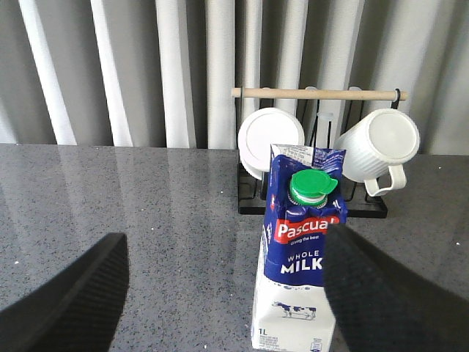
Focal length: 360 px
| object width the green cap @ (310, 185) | 3.0 cm |
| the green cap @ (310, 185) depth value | 27.6 cm |
